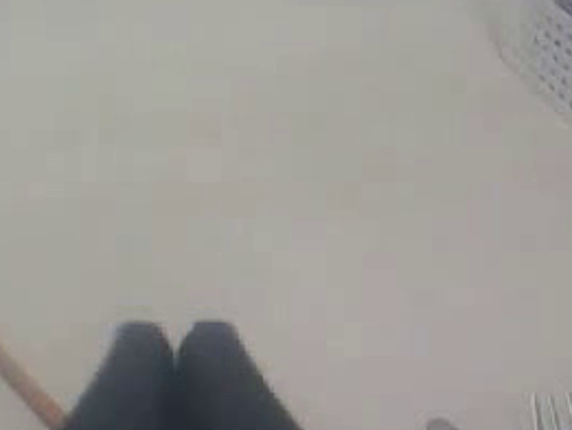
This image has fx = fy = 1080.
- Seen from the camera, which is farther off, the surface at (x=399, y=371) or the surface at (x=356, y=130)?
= surface at (x=356, y=130)
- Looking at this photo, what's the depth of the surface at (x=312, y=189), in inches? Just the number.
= 18.4
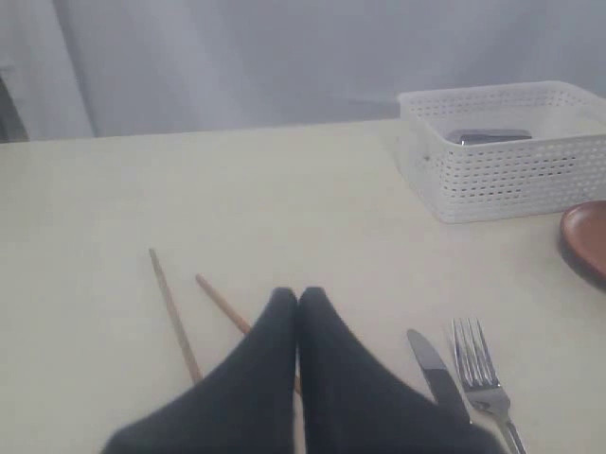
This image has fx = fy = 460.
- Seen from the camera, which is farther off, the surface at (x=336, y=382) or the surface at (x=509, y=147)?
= surface at (x=509, y=147)
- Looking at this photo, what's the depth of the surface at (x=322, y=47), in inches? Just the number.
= 30.9
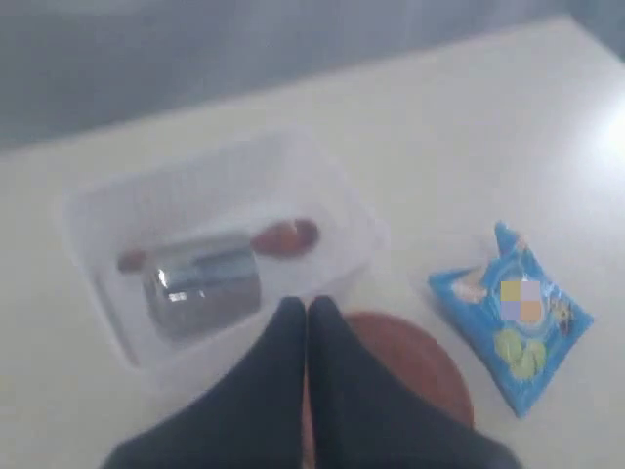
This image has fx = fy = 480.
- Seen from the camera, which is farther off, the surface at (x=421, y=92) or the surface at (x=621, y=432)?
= surface at (x=421, y=92)
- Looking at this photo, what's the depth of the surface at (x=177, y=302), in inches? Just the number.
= 15.8
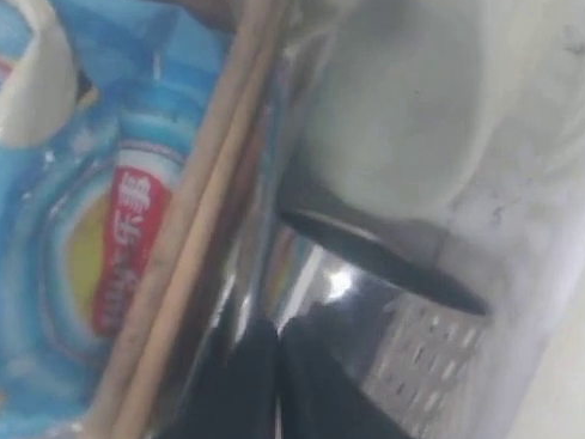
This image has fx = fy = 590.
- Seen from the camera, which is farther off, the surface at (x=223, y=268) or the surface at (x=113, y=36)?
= surface at (x=223, y=268)
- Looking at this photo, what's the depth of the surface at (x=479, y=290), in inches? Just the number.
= 7.4
